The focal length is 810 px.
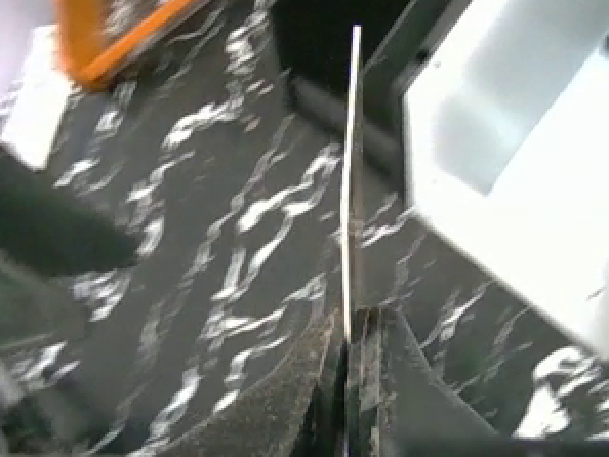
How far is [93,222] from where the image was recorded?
36.4 cm

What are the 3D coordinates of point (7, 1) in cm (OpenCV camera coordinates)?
(-25.5, -19.7, 72.9)

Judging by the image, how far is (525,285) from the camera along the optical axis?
31.8 cm

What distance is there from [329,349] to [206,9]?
50.2 centimetres

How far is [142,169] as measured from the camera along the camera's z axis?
572 mm

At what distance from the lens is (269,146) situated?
496 mm

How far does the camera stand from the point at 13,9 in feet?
2.407

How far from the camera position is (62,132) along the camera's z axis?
0.655 meters

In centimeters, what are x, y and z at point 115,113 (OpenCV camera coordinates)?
(-13.7, -8.5, 61.5)

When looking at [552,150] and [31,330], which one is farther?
[552,150]

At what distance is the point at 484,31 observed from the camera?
325 mm

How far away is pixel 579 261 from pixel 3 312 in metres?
0.206

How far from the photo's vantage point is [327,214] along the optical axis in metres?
0.448

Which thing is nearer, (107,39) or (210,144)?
(210,144)

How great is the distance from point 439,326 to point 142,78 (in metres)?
0.333

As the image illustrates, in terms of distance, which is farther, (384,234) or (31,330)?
(384,234)

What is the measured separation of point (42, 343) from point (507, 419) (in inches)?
7.55

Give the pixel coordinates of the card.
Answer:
(355,140)
